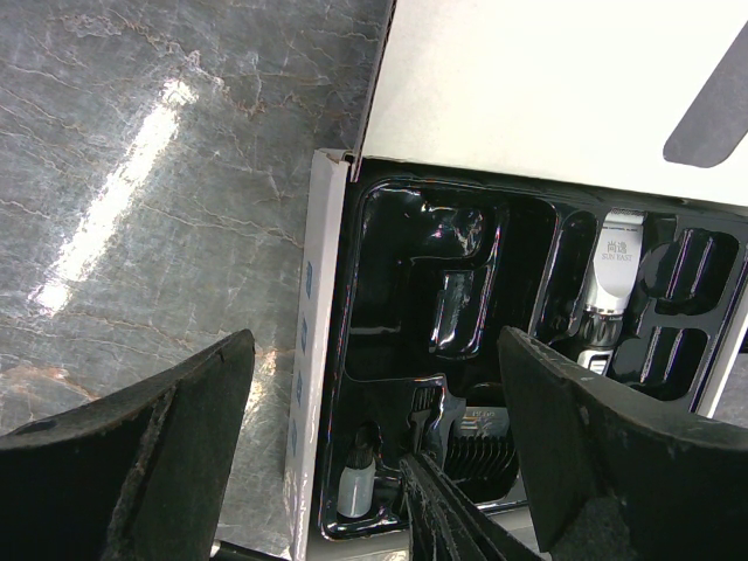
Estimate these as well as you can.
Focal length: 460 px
### Going by the picture, should the lid be shifted right or left to make it less off-centre?
left

### Quick one, camera's view: which side of the lid is closer to the gripper, left or right?
left

